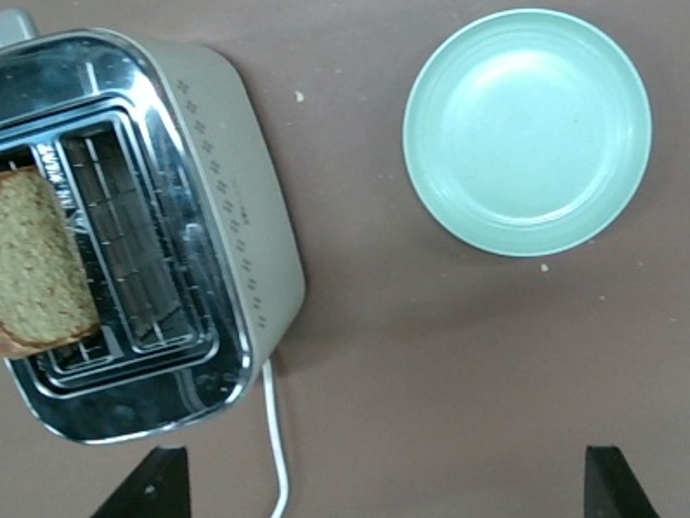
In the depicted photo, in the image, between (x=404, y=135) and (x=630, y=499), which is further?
(x=404, y=135)

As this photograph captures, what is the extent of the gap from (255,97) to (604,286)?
0.34 metres

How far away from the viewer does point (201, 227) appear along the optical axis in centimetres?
41.1

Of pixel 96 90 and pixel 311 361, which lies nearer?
pixel 96 90

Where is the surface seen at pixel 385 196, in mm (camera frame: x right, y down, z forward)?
(35, -54, 574)

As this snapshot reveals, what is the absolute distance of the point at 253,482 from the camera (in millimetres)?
659

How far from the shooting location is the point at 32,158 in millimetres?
435

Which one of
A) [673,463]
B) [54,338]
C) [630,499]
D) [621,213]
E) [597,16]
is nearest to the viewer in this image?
[630,499]

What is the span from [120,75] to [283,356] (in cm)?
30.8

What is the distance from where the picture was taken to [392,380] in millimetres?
614

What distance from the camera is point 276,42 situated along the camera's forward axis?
55.5cm

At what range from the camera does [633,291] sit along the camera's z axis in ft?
1.85

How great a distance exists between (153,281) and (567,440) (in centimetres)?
39.3

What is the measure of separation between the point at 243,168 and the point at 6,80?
0.504ft

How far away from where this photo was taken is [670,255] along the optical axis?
1.806ft

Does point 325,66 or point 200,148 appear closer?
point 200,148

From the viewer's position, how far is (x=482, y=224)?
0.56 metres

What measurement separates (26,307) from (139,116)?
0.13 metres

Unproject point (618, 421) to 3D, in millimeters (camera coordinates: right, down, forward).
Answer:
(247, 148, 594)

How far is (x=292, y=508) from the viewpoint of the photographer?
660 mm

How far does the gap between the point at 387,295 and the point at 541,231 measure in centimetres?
14.5

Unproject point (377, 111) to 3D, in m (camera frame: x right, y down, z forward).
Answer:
(0.027, -0.123, 0.557)

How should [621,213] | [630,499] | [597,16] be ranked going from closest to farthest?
[630,499], [597,16], [621,213]
